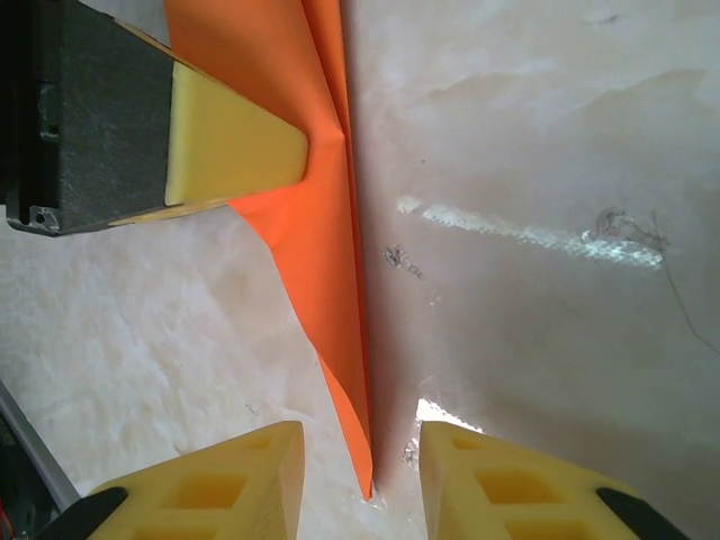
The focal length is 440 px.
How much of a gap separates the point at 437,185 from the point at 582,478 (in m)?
0.076

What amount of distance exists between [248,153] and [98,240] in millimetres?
181

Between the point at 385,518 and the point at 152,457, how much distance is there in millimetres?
137

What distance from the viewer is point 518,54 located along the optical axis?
10.4 cm

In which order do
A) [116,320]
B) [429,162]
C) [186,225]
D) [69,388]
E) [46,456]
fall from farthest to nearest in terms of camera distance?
[46,456] → [69,388] → [116,320] → [186,225] → [429,162]

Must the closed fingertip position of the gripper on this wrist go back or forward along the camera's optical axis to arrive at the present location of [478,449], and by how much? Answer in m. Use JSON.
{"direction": "back", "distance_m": 0.018}

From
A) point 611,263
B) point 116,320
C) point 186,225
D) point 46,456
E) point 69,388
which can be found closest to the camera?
point 611,263

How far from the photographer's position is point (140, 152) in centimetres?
10.5

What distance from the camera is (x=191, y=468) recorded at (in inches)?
2.75

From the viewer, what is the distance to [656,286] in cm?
8.8

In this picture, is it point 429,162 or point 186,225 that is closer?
point 429,162

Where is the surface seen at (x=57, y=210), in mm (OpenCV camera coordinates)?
(-81, -17, 117)

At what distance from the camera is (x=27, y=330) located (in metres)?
0.322

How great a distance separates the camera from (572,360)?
0.097 meters

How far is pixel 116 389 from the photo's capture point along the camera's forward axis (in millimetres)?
234

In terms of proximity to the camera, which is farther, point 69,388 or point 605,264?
point 69,388

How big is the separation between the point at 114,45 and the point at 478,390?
0.119m

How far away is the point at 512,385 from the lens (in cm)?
10.5

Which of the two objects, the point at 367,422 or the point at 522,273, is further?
the point at 367,422

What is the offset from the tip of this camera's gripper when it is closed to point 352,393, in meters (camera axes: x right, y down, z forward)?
(-0.003, -0.002, 0.032)

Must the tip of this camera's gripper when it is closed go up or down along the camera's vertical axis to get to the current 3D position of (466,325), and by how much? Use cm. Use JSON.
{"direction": "up", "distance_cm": 2.2}

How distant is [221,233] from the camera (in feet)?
0.576

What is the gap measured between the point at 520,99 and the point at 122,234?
20.4cm

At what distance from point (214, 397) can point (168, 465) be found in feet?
0.374

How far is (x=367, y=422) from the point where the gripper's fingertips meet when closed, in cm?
3.3

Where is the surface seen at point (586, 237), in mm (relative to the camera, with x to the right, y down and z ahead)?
(49, -8, 95)

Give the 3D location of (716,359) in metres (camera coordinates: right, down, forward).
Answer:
(0.067, 0.016, 0.082)
